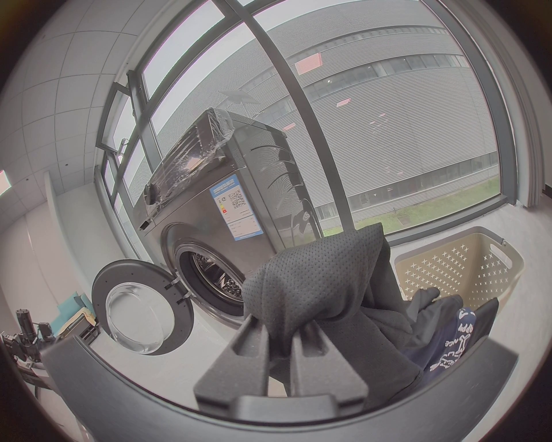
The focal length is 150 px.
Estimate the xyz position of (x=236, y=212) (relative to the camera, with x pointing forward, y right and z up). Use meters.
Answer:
(0.254, -0.069, 0.013)

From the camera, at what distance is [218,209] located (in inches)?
10.52

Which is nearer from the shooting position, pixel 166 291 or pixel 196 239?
pixel 196 239

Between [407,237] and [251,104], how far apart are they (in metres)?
1.35

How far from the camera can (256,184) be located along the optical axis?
0.26 metres

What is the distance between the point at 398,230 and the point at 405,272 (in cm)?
68.8

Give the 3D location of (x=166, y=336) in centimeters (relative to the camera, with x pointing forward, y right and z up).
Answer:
(41.8, -44.4, -47.0)

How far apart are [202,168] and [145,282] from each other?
1.701 feet

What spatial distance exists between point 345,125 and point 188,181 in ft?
2.91

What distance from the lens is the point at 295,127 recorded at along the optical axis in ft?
2.64

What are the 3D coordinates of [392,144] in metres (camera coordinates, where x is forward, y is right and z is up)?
(0.683, 0.683, 0.444)

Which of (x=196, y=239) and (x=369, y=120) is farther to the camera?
(x=369, y=120)

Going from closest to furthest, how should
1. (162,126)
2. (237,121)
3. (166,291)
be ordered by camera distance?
(237,121), (166,291), (162,126)

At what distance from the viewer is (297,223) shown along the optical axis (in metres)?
0.38

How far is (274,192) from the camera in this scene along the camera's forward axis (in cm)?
30.7

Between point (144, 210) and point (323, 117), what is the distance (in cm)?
98.3

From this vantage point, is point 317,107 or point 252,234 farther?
point 317,107

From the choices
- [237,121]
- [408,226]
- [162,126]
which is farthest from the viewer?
[162,126]

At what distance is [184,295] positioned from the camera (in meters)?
0.49

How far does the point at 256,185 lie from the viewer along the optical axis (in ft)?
0.83

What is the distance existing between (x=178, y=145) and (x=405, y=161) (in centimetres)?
109.0

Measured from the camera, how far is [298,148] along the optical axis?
0.84 metres

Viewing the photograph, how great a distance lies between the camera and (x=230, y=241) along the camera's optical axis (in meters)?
0.29
